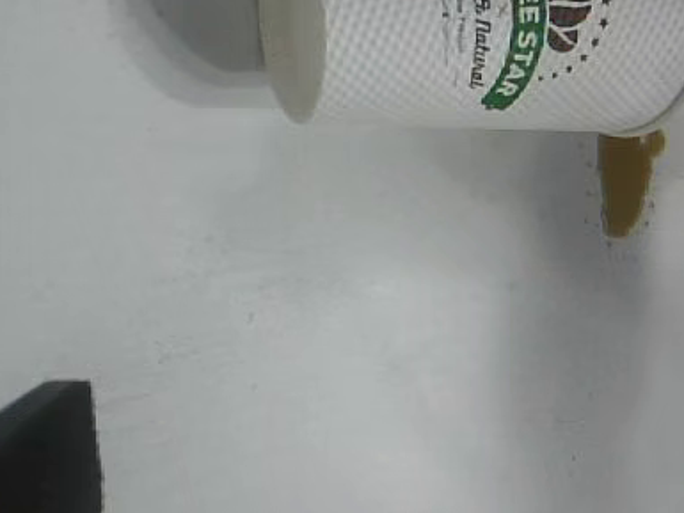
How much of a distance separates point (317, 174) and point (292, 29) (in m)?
0.07

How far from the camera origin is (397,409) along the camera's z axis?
356 mm

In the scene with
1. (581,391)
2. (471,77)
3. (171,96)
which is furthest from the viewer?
(581,391)

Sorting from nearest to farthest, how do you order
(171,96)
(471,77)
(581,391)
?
1. (471,77)
2. (171,96)
3. (581,391)

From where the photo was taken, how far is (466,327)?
359mm

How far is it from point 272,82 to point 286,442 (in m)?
0.14

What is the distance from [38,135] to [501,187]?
0.544 ft

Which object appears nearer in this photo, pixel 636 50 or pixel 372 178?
pixel 636 50

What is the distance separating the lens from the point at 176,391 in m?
0.32

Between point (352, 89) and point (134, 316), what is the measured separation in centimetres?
11.4

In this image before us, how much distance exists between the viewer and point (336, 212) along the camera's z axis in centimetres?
32.3

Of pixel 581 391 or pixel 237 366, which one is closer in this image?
pixel 237 366

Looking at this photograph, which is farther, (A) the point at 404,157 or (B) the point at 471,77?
(A) the point at 404,157

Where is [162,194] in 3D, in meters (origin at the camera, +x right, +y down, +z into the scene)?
(-0.057, -0.020, 0.296)

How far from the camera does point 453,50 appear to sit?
0.23m

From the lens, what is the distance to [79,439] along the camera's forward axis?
112mm

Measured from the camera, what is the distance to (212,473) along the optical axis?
0.33 meters

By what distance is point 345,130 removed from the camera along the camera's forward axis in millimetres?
316

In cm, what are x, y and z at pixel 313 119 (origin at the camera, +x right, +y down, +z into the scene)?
(-0.8, -3.7, 25.1)

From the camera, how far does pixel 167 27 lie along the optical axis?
28.7 cm

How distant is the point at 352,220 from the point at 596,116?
0.320ft

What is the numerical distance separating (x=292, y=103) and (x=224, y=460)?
0.14 metres

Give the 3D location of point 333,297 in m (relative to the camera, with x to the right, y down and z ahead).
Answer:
(-0.003, 0.015, 0.331)
